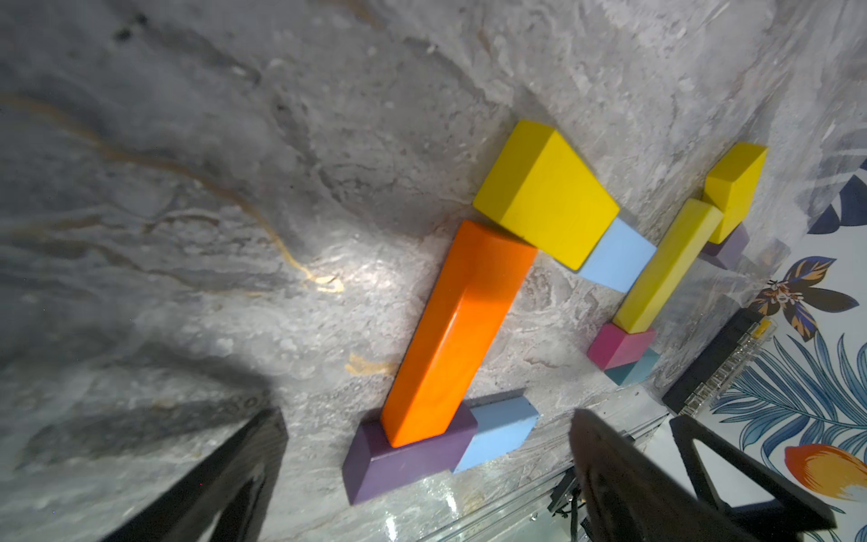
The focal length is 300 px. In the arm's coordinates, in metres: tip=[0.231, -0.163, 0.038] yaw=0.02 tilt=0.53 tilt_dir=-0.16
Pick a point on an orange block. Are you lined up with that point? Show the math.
Orange block: pixel (457, 329)
Going straight down, the gripper lands at: (387, 358)
Error right in the picture ≈ 0.022 m
Error up in the picture ≈ 0.016 m
Picture right, in the arm's axes = (cos(yaw), sin(yaw)) = (cos(0.02), sin(0.02)) = (1.000, 0.020)
Picture up, in the arm's axes = (-sin(yaw), cos(yaw)) = (-0.020, 1.000)
Move = error right × picture right + error up × picture up = 0.022 × (1.000, 0.020) + 0.016 × (-0.020, 1.000) = (0.022, 0.016) m
Target = tip + move = (0.231, -0.163) + (0.022, 0.016) = (0.253, -0.147) m
Distance to move = √(0.022² + 0.016²) = 0.027 m
Lined up (within 0.02 m)? 0.027 ≥ 0.02, so no
